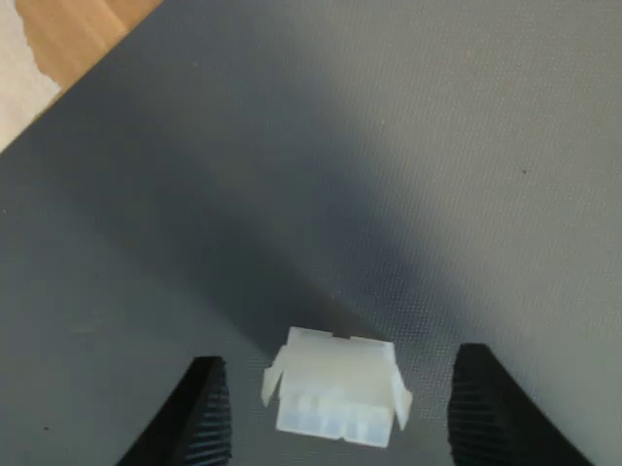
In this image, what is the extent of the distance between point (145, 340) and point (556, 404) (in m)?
0.098

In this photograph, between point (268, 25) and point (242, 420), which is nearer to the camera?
point (268, 25)

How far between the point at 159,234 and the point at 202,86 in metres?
0.035

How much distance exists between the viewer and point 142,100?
0.411 ft

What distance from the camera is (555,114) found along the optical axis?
119 millimetres

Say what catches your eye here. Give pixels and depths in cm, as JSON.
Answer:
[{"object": "small blocky white terminal", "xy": [337, 391], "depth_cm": 12.0}]

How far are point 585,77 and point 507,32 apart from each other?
1.8 cm

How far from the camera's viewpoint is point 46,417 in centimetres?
15.1

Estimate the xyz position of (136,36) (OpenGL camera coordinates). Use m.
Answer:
(-0.036, 0.040, -0.122)

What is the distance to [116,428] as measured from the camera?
151mm

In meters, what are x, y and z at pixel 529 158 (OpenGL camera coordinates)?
(0.045, 0.015, -0.122)

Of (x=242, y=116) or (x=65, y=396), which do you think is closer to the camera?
(x=242, y=116)

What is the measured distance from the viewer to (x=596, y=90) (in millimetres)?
117

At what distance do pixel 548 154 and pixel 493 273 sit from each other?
28 millimetres

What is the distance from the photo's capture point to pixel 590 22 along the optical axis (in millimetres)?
114

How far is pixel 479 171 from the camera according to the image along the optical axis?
12.4 cm

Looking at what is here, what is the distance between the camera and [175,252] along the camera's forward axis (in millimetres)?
135
